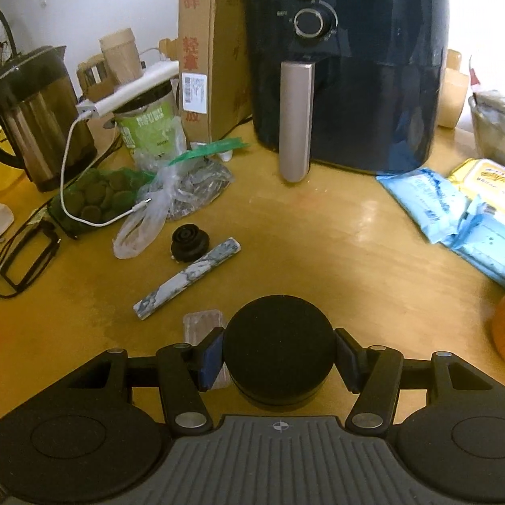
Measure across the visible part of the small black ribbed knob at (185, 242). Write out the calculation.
Physical span ≈ 3.9 cm
Opposite edges: (171, 241), (209, 246)
Apparent span = √((209 - 171)² + (246 - 241)²) = 38 px
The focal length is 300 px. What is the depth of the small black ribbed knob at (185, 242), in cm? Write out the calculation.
Distance from the camera = focal length · physical span / apparent span = 300 · 3.9 / 38 = 30.8 cm
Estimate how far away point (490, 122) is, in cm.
27.8
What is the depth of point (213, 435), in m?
0.052
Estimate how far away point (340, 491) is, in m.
0.038
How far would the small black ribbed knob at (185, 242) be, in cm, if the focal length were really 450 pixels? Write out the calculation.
Distance from the camera = focal length · physical span / apparent span = 450 · 3.9 / 38 = 46.2 cm
